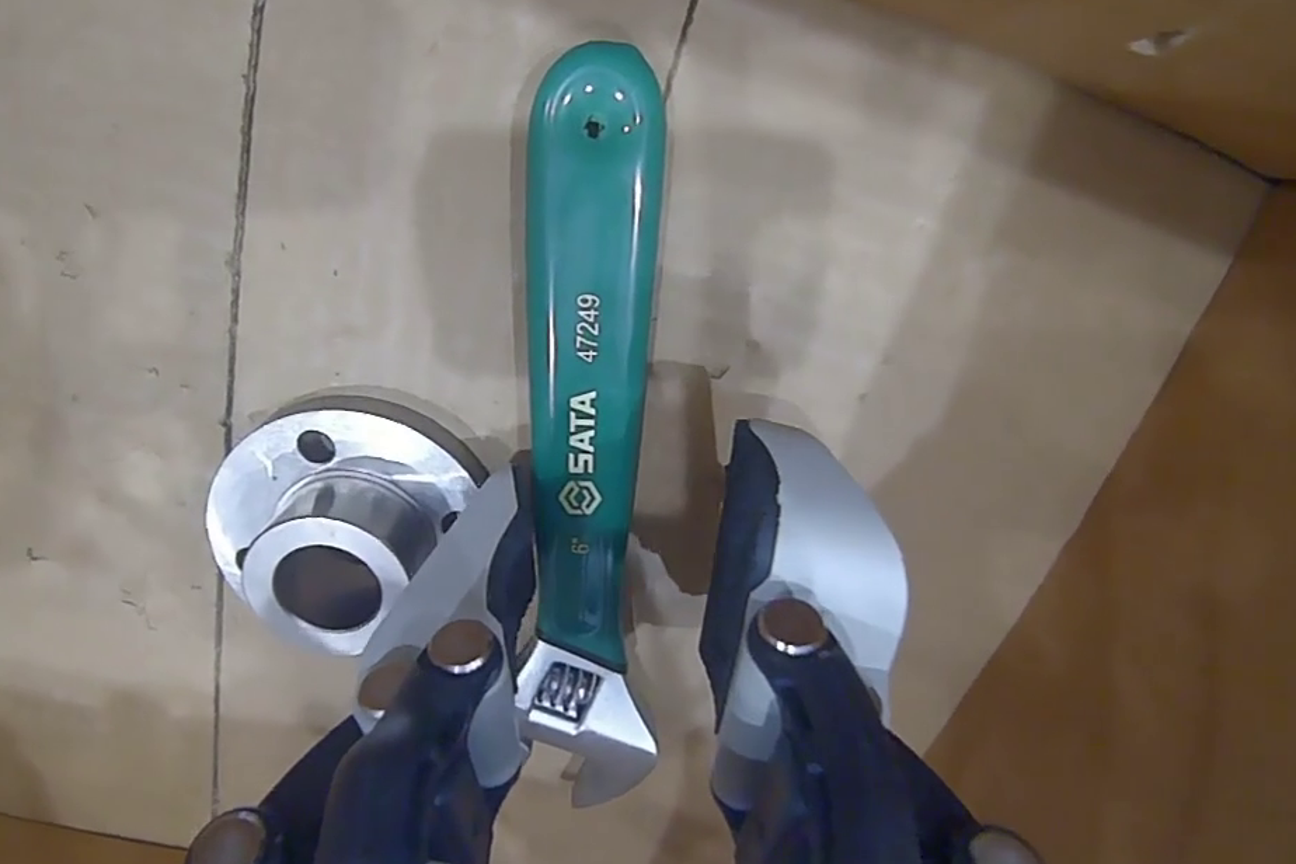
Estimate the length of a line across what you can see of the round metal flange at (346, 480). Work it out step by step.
Actual size ≈ 4.5 cm
Edge pixels: (254, 610), (400, 404)
Apparent size = √((400 − 254)² + (610 − 404)²) = 252 px
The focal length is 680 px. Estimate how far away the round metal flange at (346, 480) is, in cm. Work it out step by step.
Distance from the camera = focal length × actual size / apparent size = 680 × 4.5 / 252 = 12.1 cm
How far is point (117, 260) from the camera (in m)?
0.110
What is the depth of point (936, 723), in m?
0.166
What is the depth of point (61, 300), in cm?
11.2
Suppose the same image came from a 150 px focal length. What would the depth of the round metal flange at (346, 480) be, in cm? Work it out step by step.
Distance from the camera = focal length × actual size / apparent size = 150 × 4.5 / 252 = 2.7 cm
